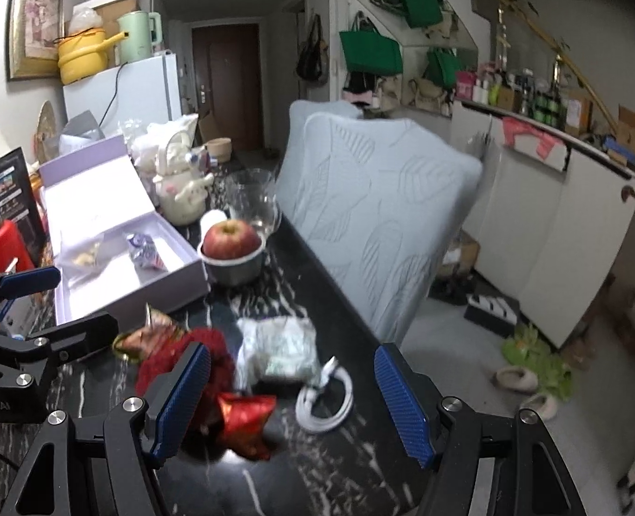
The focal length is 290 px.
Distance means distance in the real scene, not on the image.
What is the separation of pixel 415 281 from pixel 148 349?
381 millimetres

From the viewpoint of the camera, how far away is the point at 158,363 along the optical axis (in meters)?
0.206

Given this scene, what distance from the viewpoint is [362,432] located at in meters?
0.234

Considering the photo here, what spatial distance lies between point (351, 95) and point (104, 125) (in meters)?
1.565

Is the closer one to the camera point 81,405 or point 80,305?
point 81,405

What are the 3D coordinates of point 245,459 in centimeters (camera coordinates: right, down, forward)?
(-6.1, 18.0, 20.4)

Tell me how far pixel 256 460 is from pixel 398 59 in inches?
87.76

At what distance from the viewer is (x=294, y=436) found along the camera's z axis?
229mm

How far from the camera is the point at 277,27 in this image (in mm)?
2699

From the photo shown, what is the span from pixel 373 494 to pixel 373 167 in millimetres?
516

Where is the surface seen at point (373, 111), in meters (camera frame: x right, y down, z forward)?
(0.444, -1.101, 1.939)

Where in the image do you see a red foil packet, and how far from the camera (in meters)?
(248, 421), 0.194 meters

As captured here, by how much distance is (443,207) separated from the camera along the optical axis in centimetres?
37.8

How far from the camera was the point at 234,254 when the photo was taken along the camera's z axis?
0.357 meters

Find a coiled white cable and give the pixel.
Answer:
[327, 400]

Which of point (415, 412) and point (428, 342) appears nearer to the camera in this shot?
point (415, 412)

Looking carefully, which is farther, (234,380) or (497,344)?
(497,344)

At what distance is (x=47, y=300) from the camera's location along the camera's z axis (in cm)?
33.9

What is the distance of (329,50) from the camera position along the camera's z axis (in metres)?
1.636

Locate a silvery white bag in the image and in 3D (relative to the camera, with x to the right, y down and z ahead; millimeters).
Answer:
[280,347], at (-35, 87, 269)
